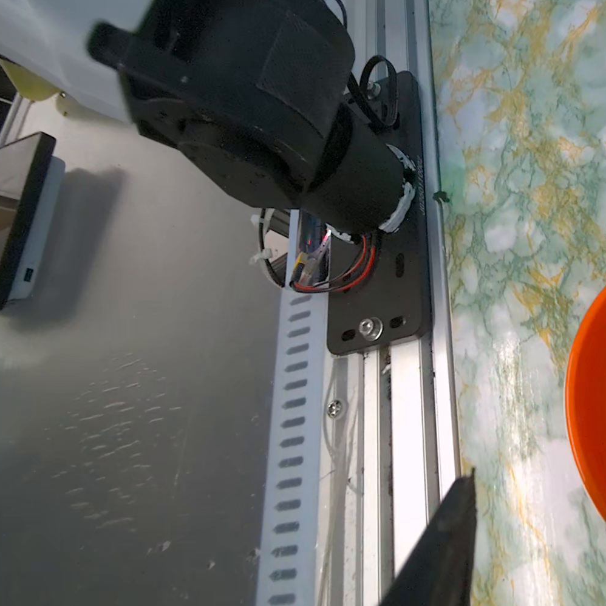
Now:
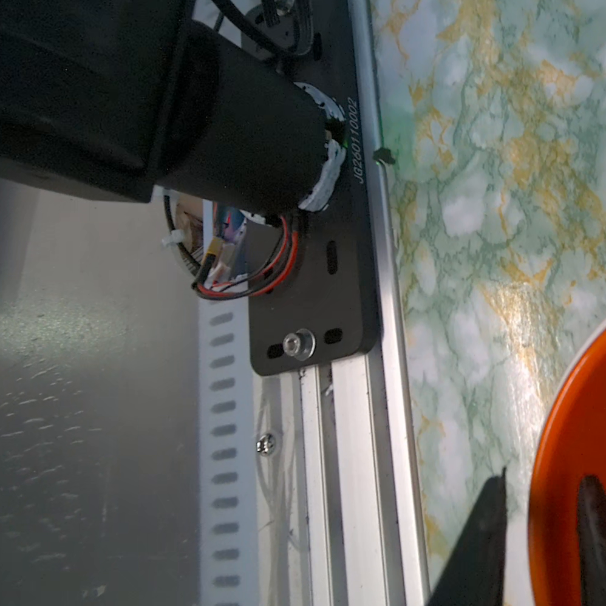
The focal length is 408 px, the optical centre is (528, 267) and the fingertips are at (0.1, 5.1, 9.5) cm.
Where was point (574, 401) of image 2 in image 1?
[583, 341]
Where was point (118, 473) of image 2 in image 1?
[192, 443]
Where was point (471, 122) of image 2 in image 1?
[508, 174]
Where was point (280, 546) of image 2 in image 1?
[339, 492]
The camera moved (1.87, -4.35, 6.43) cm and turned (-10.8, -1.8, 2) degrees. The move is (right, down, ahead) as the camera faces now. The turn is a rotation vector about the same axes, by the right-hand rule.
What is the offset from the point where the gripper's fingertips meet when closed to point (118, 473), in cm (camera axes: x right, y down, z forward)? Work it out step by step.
In image 1: (192, 443)
Lens distortion: small
Corrected for the turn = (192, 443) rotated by (10.8, 1.8, -2) degrees = (237, 365)
Parallax in x = 237 − 118 = 119 px
Pixels from centre = 237 − 528 = -291 px
Depth = (focal length × move right − pixels from centre × move ahead) ÷ parallax = (408 × 1.87 − (-291) × 6.43) ÷ 119 = (762.96 − (-1871.13)) ÷ 119 = 2634.09 ÷ 119 = 22.1 cm
Right of the camera ≈ -22.4 cm
Down from the camera ≈ 10.4 cm
From the fingertips = (right, down, depth) − fingertips = (-22.4, 10.4, 22.1) − (0.1, 5.1, 9.5) = (-22.5, 5.3, 12.6) cm
Is that point where the fingertips would close? no
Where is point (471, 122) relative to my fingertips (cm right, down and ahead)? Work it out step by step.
In image 1: (508, 174)
Lens distortion: small
Corrected for the turn = (508, 174) rotated by (10.8, 1.8, -2) degrees = (515, 89)
Parallax in x = 515 − 471 = 44 px
Pixels from centre = 515 − 528 = -13 px
Depth = (focal length × move right − pixels from centre × move ahead) ÷ parallax = (408 × 1.87 − (-13) × 6.43) ÷ 44 = (762.96 − (-83.59)) ÷ 44 = 846.55 ÷ 44 = 19.2 cm
Right of the camera ≈ -2.7 cm
Down from the camera ≈ -6.4 cm
From the fingertips = (right, down, depth) − fingertips = (-2.7, -6.4, 19.2) − (0.1, 5.1, 9.5) = (-2.8, -11.5, 9.7) cm
Is that point where the fingertips would close? no
